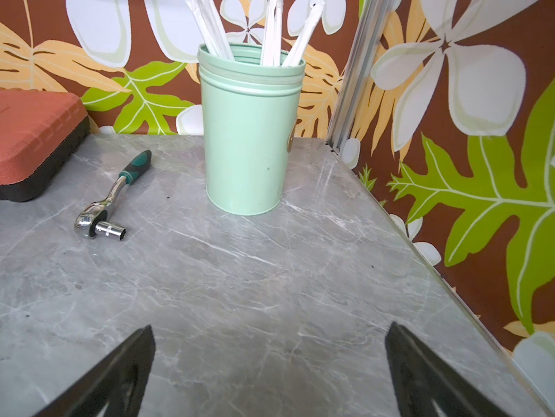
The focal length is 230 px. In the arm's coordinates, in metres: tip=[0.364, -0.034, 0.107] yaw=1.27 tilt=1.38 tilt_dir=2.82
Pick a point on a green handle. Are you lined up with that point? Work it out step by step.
Green handle: at (140, 164)
Where the gripper would land if lowered vertically: (249, 414)
Error right in the picture ≈ -0.163 m
Error up in the picture ≈ 0.232 m
Picture right, in the arm's axes = (cos(yaw), sin(yaw)) = (cos(1.27), sin(1.27)) = (0.296, 0.955)
Picture up, in the arm's axes = (-sin(yaw), cos(yaw)) = (-0.955, 0.296)
Move = error right × picture right + error up × picture up = -0.163 × (0.296, 0.955) + 0.232 × (-0.955, 0.296) = (-0.270, -0.087) m
Target = tip + move = (0.364, -0.034) + (-0.270, -0.087) = (0.094, -0.121) m
Distance to move = √((-0.270)² + (-0.087)²) = 0.284 m
Lined up (within 0.02 m)? 0.284 ≥ 0.02, so no
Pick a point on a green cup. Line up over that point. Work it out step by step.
Green cup: at (251, 94)
Where the gripper would land if lowered vertically: (249, 414)
Error right in the picture ≈ -0.021 m
Error up in the picture ≈ 0.175 m
Picture right, in the arm's axes = (cos(yaw), sin(yaw)) = (cos(1.27), sin(1.27)) = (0.296, 0.955)
Picture up, in the arm's axes = (-sin(yaw), cos(yaw)) = (-0.955, 0.296)
Move = error right × picture right + error up × picture up = -0.021 × (0.296, 0.955) + 0.175 × (-0.955, 0.296) = (-0.173, 0.032) m
Target = tip + move = (0.364, -0.034) + (-0.173, 0.032) = (0.191, -0.002) m
Distance to move = √((-0.173)² + 0.032²) = 0.176 m
Lined up before moving (within 0.02 m)? 0.176 ≥ 0.02, so no
